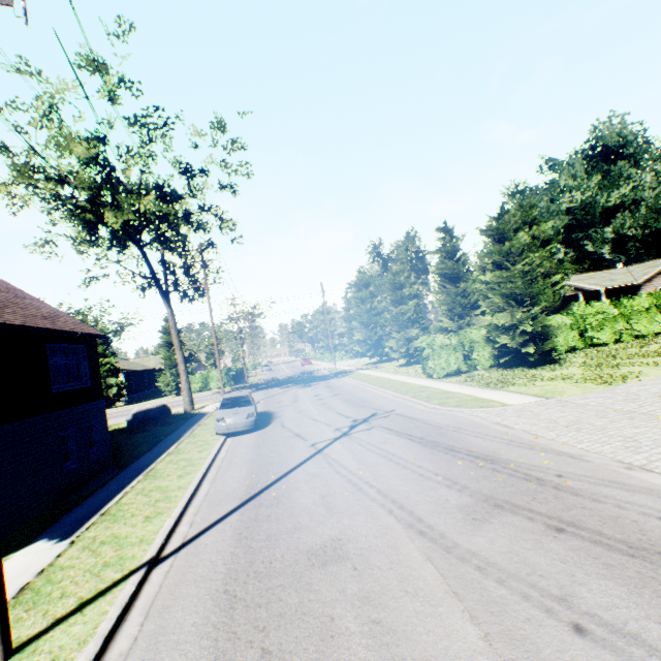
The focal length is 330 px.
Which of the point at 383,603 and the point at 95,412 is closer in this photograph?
the point at 383,603

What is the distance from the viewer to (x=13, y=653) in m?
4.21

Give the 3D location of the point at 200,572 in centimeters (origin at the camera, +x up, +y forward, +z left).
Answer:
(-398, 543, 213)

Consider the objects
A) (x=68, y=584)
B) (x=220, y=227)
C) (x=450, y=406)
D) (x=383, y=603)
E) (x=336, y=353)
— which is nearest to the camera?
(x=383, y=603)

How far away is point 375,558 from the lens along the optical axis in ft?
16.5

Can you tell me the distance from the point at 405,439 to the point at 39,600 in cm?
865

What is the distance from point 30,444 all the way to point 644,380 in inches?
907

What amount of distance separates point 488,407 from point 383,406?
503cm

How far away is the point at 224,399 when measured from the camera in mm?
16516

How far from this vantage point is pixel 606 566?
13.5 feet

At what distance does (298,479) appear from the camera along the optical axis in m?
8.59

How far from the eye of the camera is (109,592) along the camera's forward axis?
5.13m

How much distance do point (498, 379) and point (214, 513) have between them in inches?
603

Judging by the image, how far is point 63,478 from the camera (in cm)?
1354

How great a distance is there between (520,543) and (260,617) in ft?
12.3

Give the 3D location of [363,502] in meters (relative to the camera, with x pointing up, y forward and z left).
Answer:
(-3.55, 6.82, -0.67)

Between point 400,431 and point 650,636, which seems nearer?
point 650,636

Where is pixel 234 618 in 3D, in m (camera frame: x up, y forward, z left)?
(-3.77, 4.34, 1.25)

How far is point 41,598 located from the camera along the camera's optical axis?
17.3 ft

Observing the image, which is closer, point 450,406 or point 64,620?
point 64,620

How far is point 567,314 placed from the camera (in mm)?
22672

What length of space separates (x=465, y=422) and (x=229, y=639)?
356 inches

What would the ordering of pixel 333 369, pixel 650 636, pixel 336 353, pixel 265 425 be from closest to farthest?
pixel 650 636, pixel 265 425, pixel 333 369, pixel 336 353
